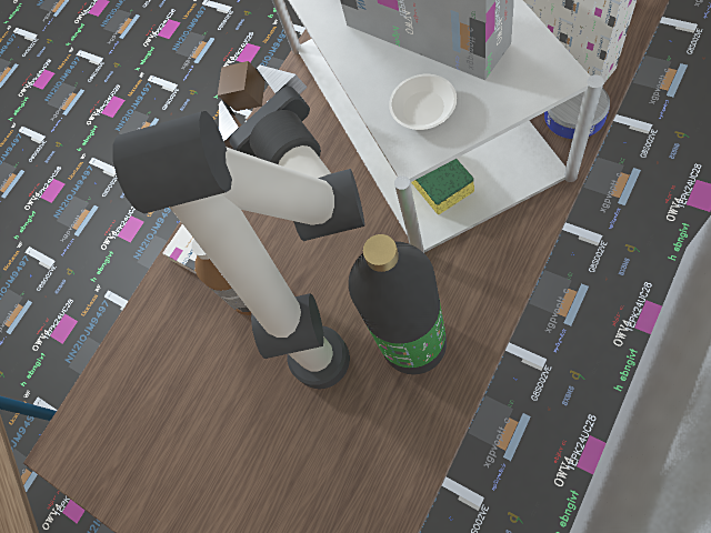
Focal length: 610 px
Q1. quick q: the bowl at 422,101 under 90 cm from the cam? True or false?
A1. True.

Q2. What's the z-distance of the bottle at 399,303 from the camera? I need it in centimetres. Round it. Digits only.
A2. 58

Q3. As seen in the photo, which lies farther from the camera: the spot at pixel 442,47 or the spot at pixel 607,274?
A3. spot at pixel 607,274

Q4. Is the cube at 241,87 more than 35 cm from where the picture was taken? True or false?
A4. True.

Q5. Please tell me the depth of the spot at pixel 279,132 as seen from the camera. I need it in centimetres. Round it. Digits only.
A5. 65

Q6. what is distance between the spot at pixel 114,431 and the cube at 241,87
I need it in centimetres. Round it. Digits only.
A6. 51

